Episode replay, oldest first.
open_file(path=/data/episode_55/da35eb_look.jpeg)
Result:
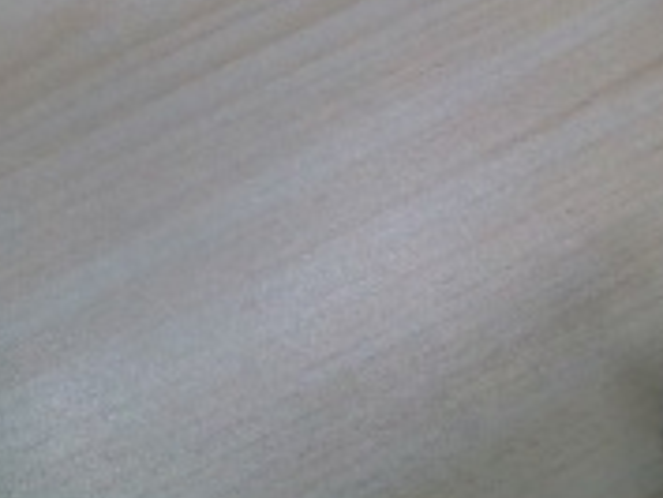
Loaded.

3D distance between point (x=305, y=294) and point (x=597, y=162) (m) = 0.047
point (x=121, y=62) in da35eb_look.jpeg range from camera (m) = 0.116
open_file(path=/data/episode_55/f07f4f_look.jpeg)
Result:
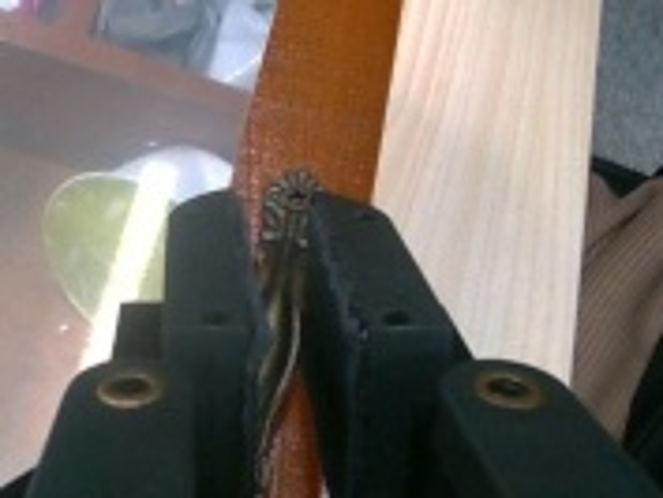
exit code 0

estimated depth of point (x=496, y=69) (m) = 0.283
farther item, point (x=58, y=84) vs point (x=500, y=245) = point (x=500, y=245)
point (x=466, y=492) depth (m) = 0.071
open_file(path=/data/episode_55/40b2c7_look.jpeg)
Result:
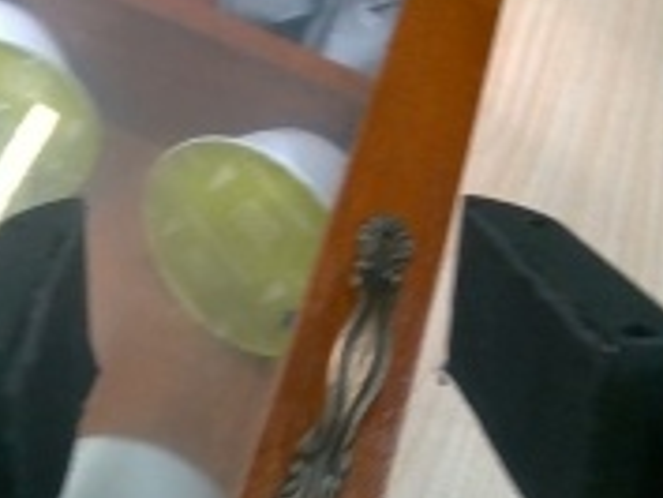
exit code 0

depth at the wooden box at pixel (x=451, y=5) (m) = 0.190
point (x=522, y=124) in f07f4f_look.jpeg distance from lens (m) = 0.278
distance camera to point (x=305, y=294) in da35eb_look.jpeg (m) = 0.105
